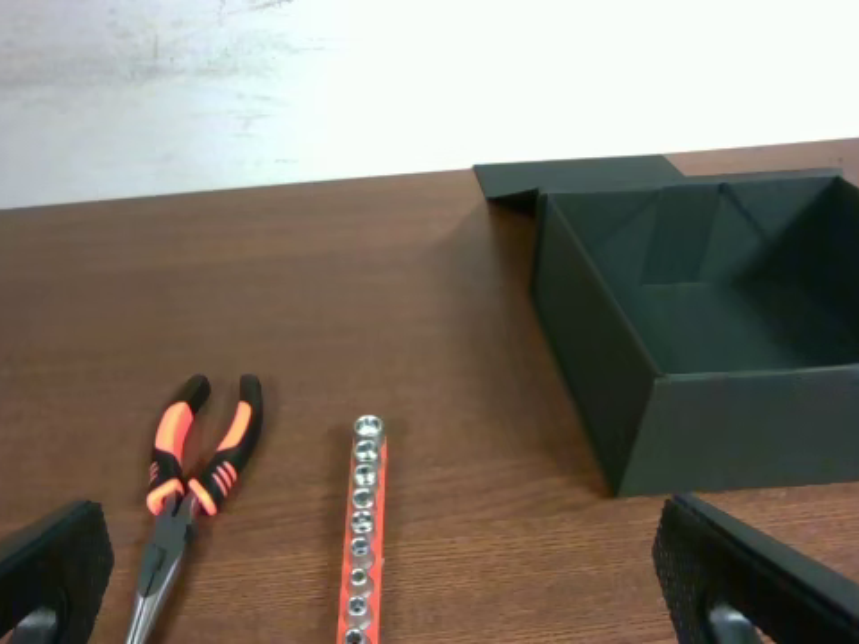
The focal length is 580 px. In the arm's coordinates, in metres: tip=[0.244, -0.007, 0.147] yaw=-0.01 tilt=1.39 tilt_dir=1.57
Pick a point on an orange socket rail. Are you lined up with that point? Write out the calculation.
Orange socket rail: at (362, 526)
Spot straight below the gripper: below the image
Gap right in the image: about -0.016 m
Gap up in the image: about 0.099 m
Image right, in the arm's axes = (cos(yaw), sin(yaw)) = (cos(-0.01), sin(-0.01)) = (1.000, -0.010)
Image up, in the arm's axes = (-sin(yaw), cos(yaw)) = (0.010, 1.000)
Move = gap right * image right + gap up * image up = -0.016 * (1.000, -0.010) + 0.099 * (0.010, 1.000) = (-0.015, 0.099) m
Goal = tip + move = (0.244, -0.007) + (-0.015, 0.099) = (0.229, 0.092) m
Length of the move = sqrt((-0.015)^2 + 0.099^2) = 0.100 m
Lined up (within 0.02 m)? 0.100 >= 0.02, so no
